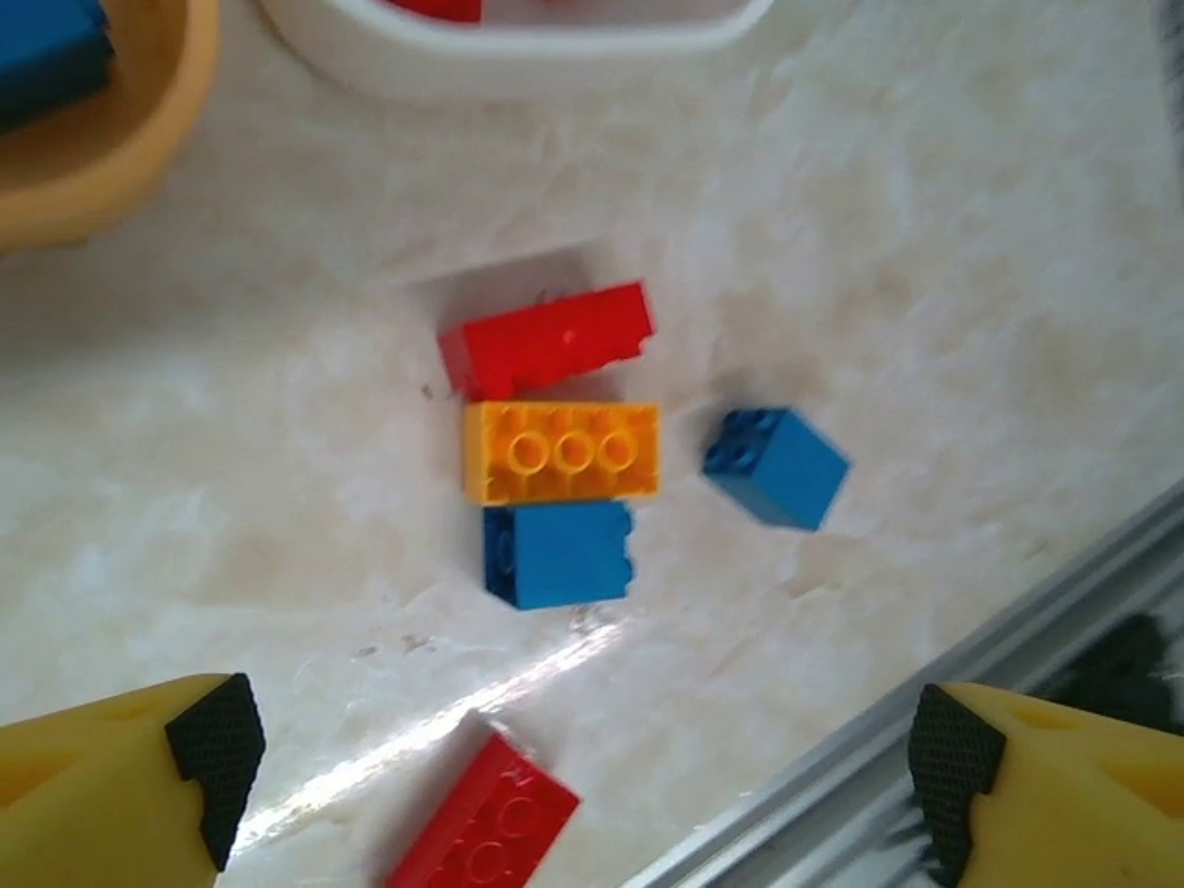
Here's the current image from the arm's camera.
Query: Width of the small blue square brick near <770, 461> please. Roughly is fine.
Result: 5cm.
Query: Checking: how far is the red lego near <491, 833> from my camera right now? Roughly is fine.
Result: 23cm.
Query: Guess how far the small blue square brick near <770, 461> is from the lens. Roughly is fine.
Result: 26cm.
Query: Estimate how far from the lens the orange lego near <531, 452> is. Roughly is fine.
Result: 23cm.
